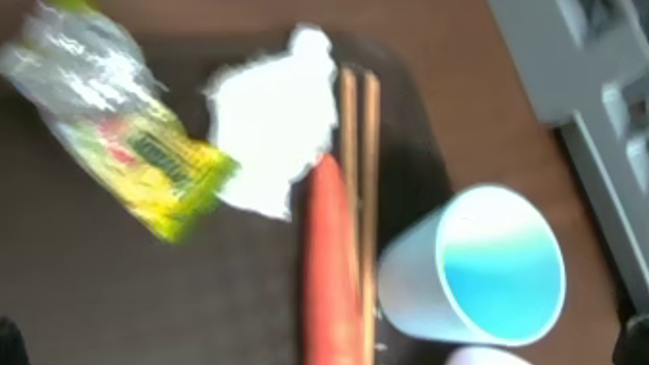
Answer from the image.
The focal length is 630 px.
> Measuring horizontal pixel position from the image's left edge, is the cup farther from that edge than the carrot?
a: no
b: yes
b
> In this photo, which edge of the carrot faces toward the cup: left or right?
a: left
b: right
b
